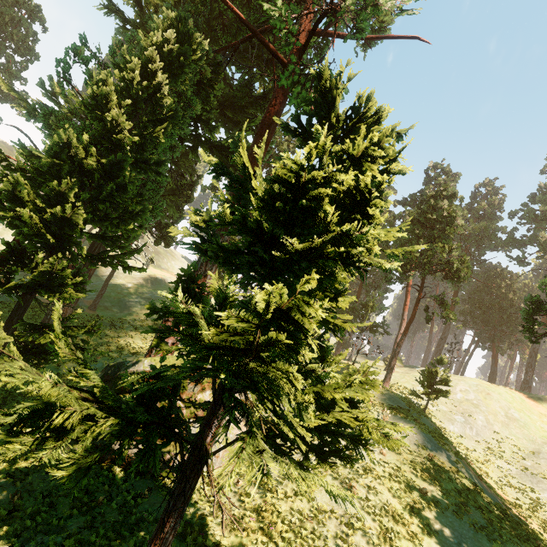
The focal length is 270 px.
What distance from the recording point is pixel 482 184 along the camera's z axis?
193 ft

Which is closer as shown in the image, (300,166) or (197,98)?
(300,166)

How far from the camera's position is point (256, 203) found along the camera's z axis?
532 centimetres

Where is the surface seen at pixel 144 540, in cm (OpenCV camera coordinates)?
(-437, 908, 930)

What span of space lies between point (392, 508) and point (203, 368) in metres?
13.5

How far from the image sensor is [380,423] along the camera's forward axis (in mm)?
6945

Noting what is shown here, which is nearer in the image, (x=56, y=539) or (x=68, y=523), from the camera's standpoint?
(x=56, y=539)

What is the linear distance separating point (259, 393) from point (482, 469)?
2796cm

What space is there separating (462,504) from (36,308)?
38.0m

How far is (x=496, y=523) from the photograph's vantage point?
13.4 m

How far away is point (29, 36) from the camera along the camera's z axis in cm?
4541

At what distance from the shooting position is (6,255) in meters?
13.9

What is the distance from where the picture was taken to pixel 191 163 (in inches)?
1422

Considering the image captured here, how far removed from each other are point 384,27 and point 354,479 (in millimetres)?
37798

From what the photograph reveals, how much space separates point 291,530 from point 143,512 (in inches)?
226

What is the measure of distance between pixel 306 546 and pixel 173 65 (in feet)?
73.8

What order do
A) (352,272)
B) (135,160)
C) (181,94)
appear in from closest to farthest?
(352,272) < (135,160) < (181,94)

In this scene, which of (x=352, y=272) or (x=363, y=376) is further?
(x=363, y=376)

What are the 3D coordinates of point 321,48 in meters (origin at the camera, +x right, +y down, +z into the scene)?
(4.61, -21.51, 26.12)

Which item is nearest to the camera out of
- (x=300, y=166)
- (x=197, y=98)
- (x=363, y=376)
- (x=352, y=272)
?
(x=300, y=166)

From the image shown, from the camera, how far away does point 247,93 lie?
25.7 metres

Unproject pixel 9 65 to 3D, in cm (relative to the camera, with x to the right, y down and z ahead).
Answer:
(-4212, -3324, 4369)

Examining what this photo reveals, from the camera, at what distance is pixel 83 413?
5.05 meters
